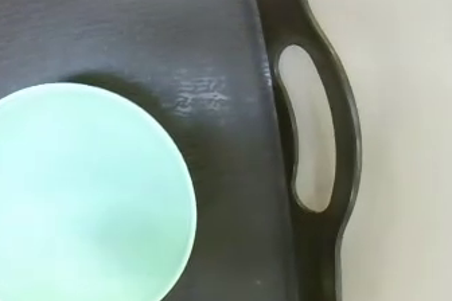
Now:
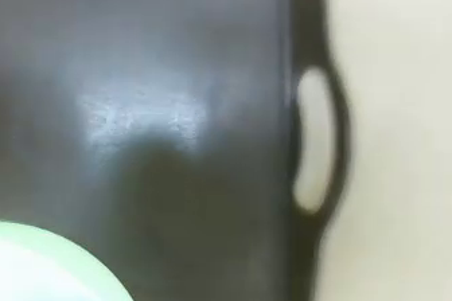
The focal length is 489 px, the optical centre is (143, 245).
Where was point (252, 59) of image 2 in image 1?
[222, 45]
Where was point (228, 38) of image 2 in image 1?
[189, 24]
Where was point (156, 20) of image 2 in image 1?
[102, 18]
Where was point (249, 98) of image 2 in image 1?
[227, 91]
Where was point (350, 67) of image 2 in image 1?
[336, 35]
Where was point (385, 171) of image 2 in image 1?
[393, 147]
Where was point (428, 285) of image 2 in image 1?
out of view
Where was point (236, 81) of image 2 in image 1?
[208, 73]
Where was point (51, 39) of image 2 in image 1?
out of view
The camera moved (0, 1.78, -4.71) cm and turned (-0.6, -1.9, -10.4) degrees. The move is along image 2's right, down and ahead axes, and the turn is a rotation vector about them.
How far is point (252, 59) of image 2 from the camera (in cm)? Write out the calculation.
In image 1: (222, 45)
Lens distortion: too large to triangulate
Estimated depth ≈ 27.9 cm
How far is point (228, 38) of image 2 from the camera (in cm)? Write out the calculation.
In image 1: (189, 24)
Lens distortion: too large to triangulate
Estimated depth ≈ 27.7 cm
